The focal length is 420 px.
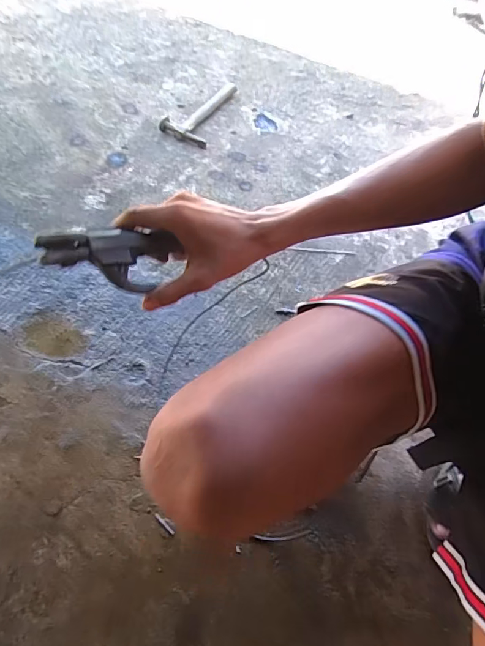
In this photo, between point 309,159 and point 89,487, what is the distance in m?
0.898

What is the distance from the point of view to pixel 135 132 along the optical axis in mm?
1086

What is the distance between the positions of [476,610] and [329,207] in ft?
1.300

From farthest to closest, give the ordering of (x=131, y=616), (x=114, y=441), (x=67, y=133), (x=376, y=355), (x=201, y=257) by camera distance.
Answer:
(x=67, y=133)
(x=114, y=441)
(x=131, y=616)
(x=201, y=257)
(x=376, y=355)

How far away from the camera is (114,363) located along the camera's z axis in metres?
0.777

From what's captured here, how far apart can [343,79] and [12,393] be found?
54.41 inches

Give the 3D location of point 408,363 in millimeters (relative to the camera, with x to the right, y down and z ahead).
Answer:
(136, 33, 347)

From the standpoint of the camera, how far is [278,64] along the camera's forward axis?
4.464ft

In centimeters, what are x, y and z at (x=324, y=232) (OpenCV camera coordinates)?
(8.1, -8.9, 41.6)

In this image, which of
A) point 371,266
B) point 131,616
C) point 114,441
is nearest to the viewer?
point 131,616

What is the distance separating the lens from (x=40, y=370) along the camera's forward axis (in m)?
0.763

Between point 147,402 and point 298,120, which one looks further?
point 298,120

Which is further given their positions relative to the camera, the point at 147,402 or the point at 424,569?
the point at 147,402

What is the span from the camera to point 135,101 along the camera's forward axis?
1145 millimetres

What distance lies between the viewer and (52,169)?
1011mm

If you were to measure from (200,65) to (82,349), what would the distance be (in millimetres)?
981

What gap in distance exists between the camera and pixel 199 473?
0.252m

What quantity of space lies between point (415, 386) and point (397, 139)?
3.486 feet

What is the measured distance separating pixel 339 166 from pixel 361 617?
94.6 cm

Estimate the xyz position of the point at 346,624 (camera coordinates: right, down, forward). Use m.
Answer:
(0.146, 0.421, 0.588)

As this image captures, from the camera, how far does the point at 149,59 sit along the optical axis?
125.6 cm

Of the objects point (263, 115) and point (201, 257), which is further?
point (263, 115)

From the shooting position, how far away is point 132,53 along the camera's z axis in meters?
1.255
